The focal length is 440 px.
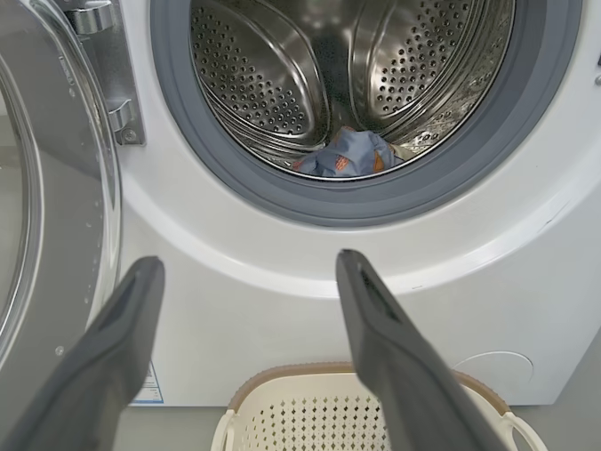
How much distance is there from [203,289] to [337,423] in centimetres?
23.5

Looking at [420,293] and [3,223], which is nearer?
[3,223]

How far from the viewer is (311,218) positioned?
0.447 metres

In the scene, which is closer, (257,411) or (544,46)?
(544,46)

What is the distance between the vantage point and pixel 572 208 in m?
0.426

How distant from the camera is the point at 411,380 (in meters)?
0.075

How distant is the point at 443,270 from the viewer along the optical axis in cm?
47.5

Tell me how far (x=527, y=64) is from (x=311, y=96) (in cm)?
39.7

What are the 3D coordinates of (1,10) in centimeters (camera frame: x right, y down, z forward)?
(-12.5, -8.9, 16.3)

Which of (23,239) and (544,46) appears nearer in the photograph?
(23,239)

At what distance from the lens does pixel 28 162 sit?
23.8cm

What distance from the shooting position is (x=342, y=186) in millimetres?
471

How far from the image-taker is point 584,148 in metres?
0.409

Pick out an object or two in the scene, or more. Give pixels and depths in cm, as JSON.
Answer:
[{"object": "basket", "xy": [281, 375], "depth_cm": 49.9}]

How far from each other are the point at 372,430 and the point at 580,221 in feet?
1.064

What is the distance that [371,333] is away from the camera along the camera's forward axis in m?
0.084

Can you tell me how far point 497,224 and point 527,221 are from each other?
2.7cm

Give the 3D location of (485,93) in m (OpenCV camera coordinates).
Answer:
(0.180, -0.129, 0.434)
